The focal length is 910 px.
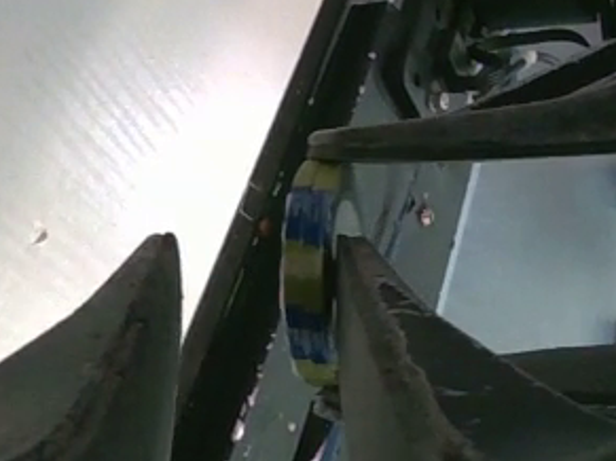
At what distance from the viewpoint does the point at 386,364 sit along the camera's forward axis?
0.09 meters

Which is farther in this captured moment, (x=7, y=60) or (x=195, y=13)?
(x=195, y=13)

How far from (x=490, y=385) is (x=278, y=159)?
9.94 inches

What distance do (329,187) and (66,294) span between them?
0.12 meters

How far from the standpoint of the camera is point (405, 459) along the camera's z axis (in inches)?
2.80

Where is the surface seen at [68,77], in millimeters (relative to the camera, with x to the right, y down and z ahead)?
(-65, -42, 240)

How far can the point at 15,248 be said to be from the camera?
0.23 m

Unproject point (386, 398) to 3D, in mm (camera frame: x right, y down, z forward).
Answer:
(7, 15, 86)

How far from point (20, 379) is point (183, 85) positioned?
0.20 m

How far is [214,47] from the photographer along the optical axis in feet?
0.97

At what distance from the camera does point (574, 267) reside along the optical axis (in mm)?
669

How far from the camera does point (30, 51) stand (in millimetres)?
228

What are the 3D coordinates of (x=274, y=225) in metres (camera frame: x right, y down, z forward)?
(-0.013, -0.003, 0.334)

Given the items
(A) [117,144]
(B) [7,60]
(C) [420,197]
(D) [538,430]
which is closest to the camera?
(D) [538,430]

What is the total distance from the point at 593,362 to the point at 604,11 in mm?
283

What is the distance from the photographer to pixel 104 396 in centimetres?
8.2

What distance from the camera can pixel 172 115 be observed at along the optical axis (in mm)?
279

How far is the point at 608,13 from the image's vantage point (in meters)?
0.40

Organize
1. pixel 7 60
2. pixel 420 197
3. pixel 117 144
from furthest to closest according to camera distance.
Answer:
pixel 420 197 → pixel 117 144 → pixel 7 60

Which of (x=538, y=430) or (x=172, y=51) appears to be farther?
(x=172, y=51)

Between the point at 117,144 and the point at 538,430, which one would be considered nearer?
the point at 538,430

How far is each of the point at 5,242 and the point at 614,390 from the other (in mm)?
149
